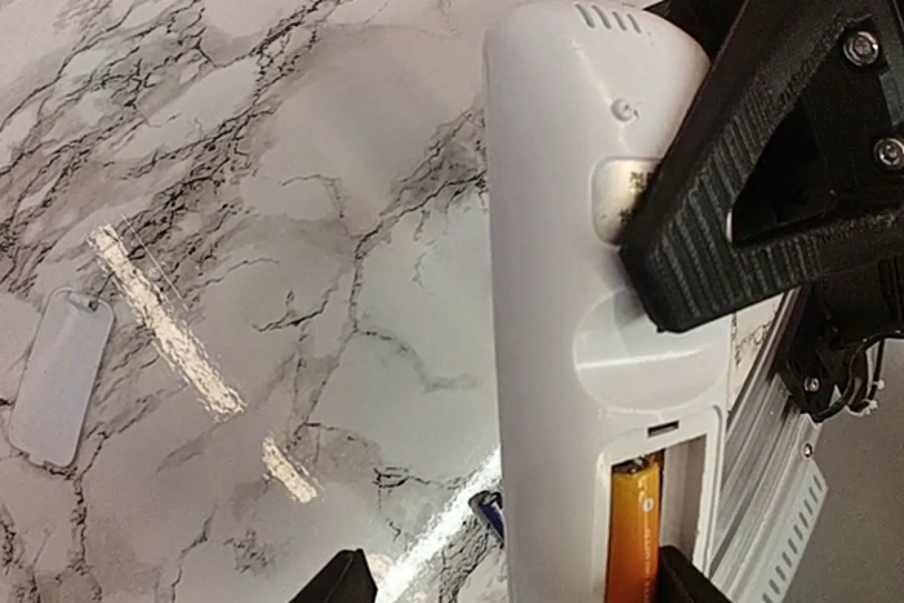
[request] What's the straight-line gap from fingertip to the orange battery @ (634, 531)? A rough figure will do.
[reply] 0.03 metres
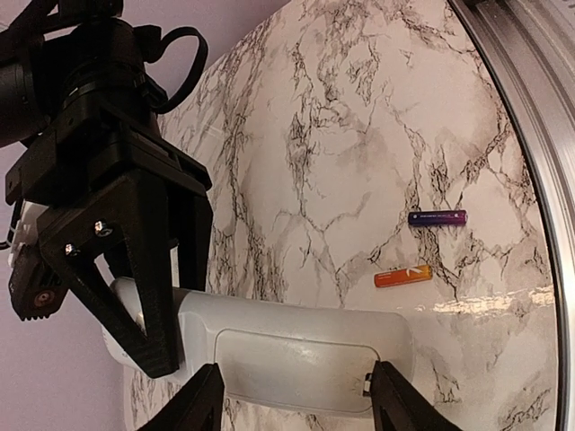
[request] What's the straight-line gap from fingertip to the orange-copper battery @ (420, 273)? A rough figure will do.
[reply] 0.13 metres
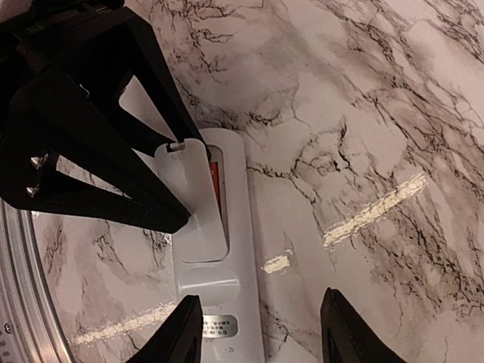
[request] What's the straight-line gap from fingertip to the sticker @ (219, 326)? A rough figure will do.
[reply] 0.05 metres
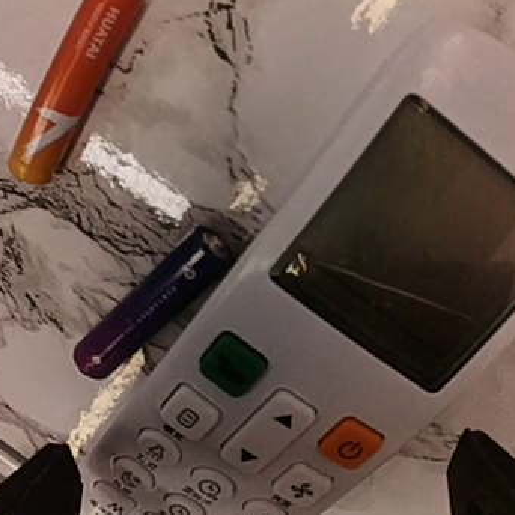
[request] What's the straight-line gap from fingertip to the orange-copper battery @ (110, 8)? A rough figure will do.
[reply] 0.09 metres
